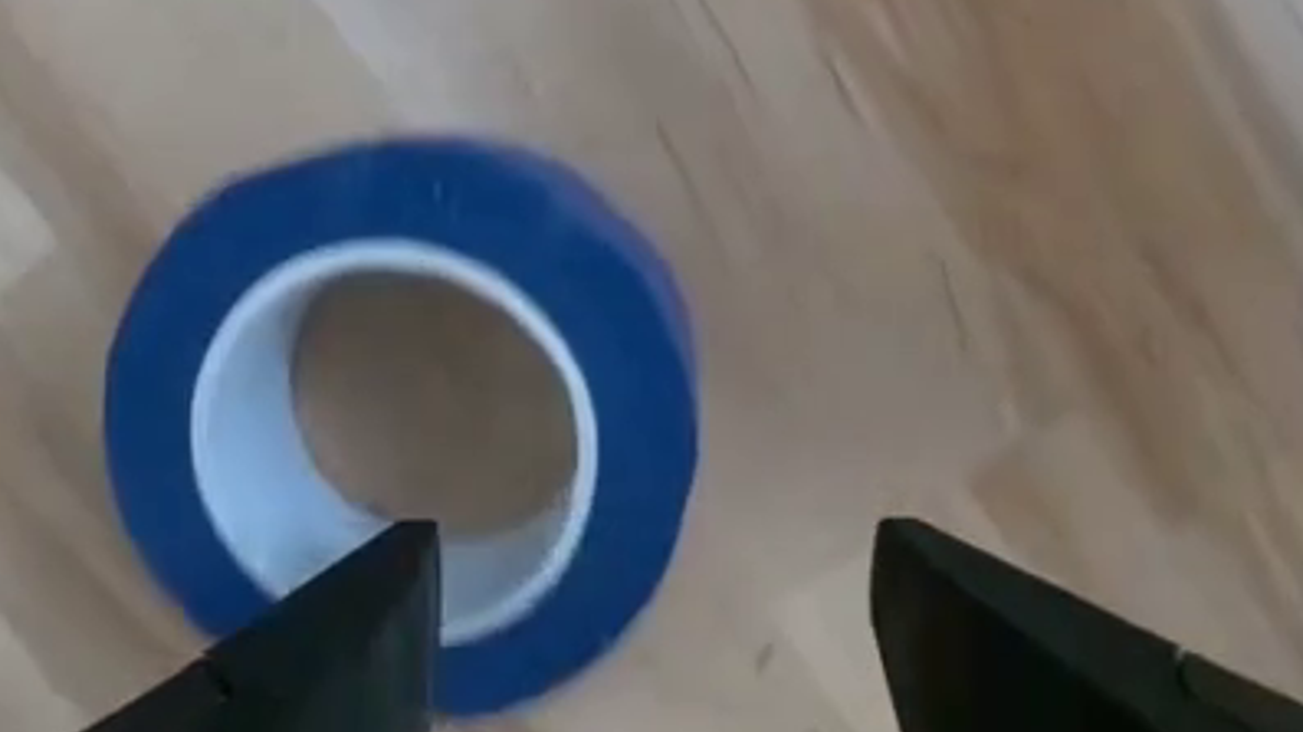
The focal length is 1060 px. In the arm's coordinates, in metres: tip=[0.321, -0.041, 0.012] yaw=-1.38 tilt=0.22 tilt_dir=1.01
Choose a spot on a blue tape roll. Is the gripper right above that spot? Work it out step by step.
Blue tape roll: pixel (461, 211)
Spot straight below the gripper: (674, 558)
Gap right in the image ≈ -0.021 m
Gap up in the image ≈ 0.036 m
Image right, in the arm's axes = (cos(yaw), sin(yaw)) = (cos(-1.38), sin(-1.38)) = (0.190, -0.982)
Image up, in the arm's axes = (-sin(yaw), cos(yaw)) = (0.982, 0.190)
Move = gap right × image right + gap up × image up = -0.021 × (0.190, -0.982) + 0.036 × (0.982, 0.190) = (0.031, 0.027) m
Target = tip + move = (0.321, -0.041) + (0.031, 0.027) = (0.352, -0.014) m
Distance to move = √(0.031² + 0.027²) = 0.041 m
Lined up (within 0.02 m)? 0.041 ≥ 0.02, so no
